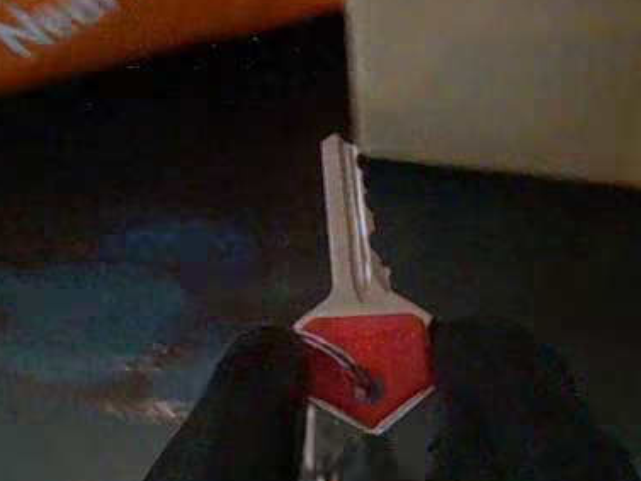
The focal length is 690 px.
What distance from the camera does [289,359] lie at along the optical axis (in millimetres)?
90

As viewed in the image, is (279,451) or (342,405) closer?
(279,451)

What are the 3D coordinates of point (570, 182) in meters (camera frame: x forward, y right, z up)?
(0.176, 0.063, 0.015)

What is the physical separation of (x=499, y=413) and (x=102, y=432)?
0.372 ft

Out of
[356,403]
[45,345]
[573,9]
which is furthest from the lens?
[45,345]

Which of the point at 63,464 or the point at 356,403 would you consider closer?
the point at 356,403

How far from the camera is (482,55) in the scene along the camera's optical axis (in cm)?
14.4

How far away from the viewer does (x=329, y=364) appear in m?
0.10

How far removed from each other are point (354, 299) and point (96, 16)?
117mm

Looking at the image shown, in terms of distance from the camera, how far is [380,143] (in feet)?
0.58

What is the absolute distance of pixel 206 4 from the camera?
0.595 ft

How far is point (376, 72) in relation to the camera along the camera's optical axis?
0.516 ft

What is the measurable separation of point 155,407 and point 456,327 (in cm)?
9.3

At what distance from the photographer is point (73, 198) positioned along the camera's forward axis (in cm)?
20.7

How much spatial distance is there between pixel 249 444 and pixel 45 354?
0.12 metres

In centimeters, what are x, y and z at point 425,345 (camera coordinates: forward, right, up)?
(10.0, 1.5, -1.5)

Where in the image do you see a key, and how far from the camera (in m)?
(357,316), 0.103 m

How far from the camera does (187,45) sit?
0.637 ft
